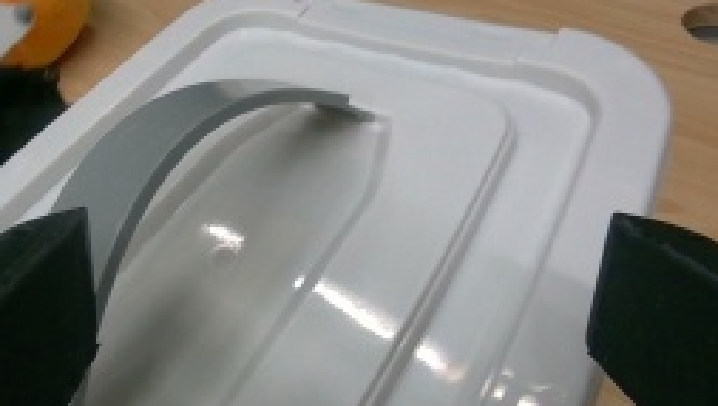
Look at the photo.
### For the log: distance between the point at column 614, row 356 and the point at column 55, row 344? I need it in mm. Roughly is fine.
Roughly 79 mm.

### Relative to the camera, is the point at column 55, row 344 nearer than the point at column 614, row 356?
Yes.

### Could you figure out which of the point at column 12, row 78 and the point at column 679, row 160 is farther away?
The point at column 679, row 160.

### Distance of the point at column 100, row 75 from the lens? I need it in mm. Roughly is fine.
Roughly 437 mm.

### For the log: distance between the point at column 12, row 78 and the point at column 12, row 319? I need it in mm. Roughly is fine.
Roughly 226 mm.

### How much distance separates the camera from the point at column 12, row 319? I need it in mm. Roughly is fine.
Roughly 64 mm.

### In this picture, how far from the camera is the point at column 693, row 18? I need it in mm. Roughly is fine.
Roughly 435 mm.

